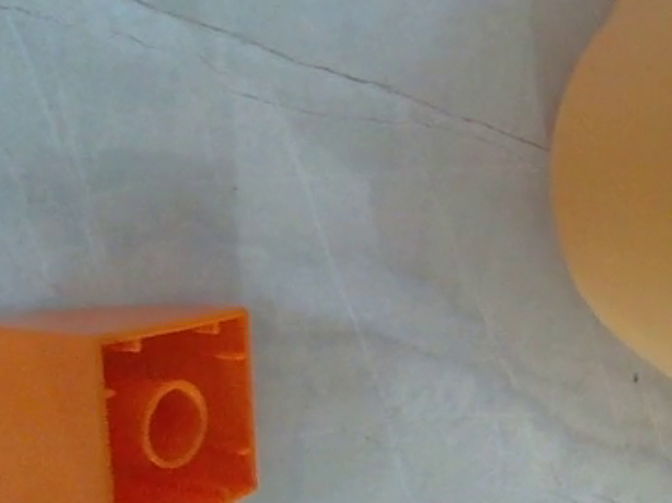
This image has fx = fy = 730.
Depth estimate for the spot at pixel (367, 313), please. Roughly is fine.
0.13 m

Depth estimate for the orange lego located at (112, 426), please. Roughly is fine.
0.10 m

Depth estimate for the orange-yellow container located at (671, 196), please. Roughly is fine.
0.09 m

